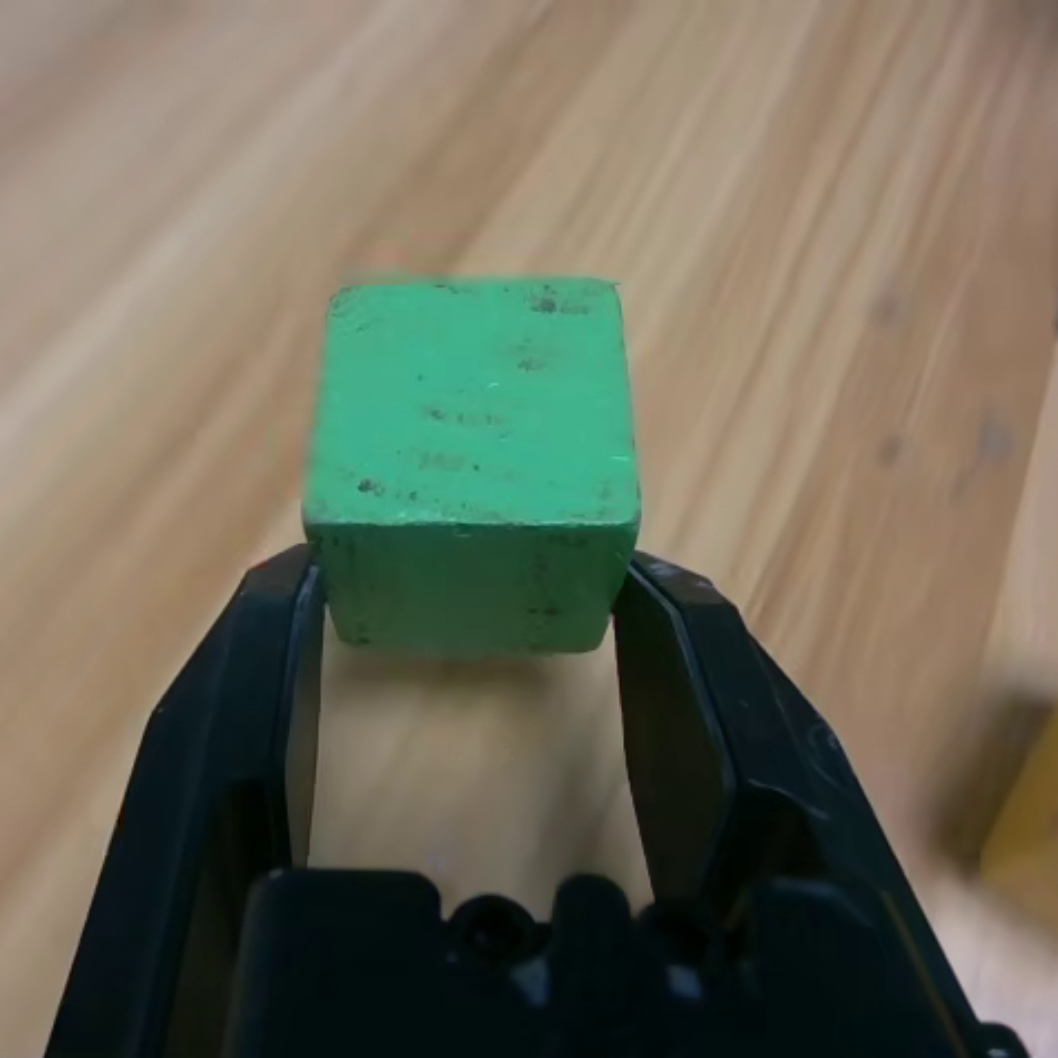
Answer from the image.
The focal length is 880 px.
<question>If you stuck a marker halfway between the yellow block at <1056, 840> and the green block at <471, 479>, which side of the marker would the green block at <471, 479> be on, right or left?</question>
<answer>left</answer>
<question>If you subtract the horizontal image position of the yellow block at <1056, 840> from that of the green block at <471, 479>, measured from the left edge, is the result positive?</question>
<answer>no</answer>
<question>If y counts upward from the bottom of the image, does min(y of the yellow block at <1056, 840>, y of the green block at <471, 479>) equal the y of the yellow block at <1056, 840>?</question>
<answer>yes</answer>
